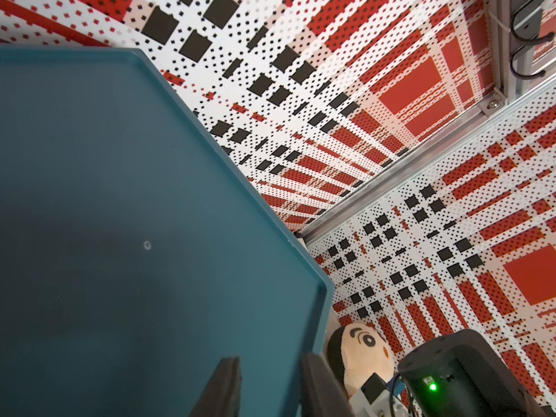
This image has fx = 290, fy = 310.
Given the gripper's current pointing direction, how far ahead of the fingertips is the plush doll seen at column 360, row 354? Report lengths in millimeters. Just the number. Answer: 243
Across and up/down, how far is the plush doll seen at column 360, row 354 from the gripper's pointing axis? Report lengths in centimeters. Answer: 14.8 right and 30.8 down
